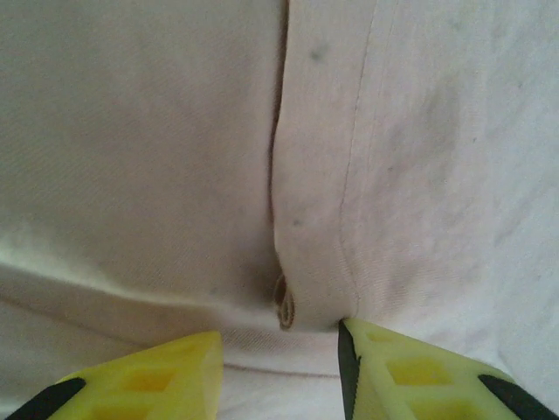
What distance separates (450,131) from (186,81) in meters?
0.080

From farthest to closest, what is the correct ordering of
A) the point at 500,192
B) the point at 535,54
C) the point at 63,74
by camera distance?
the point at 500,192
the point at 535,54
the point at 63,74

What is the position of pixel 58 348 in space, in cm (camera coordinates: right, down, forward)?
(-5.5, 3.5, 8.6)

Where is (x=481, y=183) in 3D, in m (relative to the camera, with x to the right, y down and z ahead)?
(0.073, -0.010, 0.120)

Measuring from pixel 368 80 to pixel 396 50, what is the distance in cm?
1.1

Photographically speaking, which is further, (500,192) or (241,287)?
(500,192)

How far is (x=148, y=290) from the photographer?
0.088m

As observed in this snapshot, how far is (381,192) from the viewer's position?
103 mm

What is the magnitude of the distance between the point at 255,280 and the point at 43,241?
53 millimetres

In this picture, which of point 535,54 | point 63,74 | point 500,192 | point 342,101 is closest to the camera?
point 63,74

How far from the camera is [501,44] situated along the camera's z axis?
0.103 m

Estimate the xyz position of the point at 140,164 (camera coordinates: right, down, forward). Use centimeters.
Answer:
(-3.1, -1.0, 7.8)

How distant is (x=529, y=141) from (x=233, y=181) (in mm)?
114

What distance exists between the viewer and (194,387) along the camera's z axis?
6.7cm

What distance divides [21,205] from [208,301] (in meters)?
0.049

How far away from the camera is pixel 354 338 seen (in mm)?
78

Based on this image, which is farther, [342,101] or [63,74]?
[342,101]

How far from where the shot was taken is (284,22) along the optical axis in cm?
7.7

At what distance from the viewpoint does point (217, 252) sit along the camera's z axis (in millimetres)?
92

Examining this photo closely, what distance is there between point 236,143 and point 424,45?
0.058 m

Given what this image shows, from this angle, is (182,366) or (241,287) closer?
(182,366)

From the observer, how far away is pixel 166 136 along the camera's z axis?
0.078 metres

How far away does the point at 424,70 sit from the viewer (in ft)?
0.311
